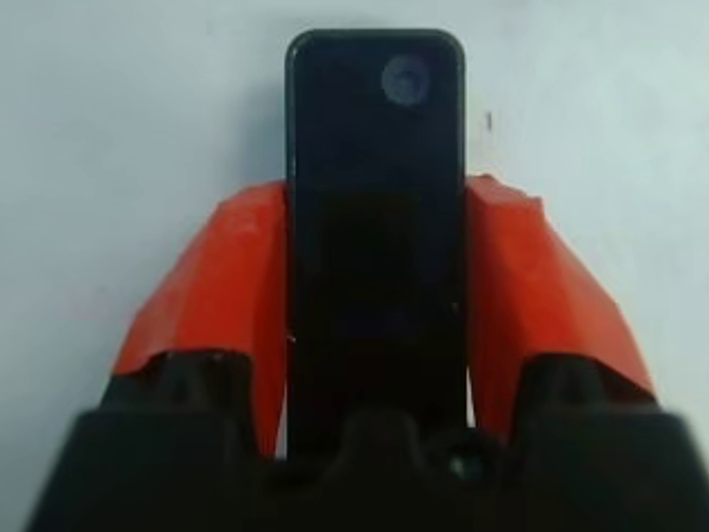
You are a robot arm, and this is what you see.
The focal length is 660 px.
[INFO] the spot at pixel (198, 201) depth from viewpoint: 4.5 in
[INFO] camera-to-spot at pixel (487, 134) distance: 4.6 in
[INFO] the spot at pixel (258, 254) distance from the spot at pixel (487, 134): 1.9 in
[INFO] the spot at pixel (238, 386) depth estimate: 2.8 in
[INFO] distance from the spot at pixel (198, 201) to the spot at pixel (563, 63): 2.7 in
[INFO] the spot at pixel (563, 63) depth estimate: 4.6 in
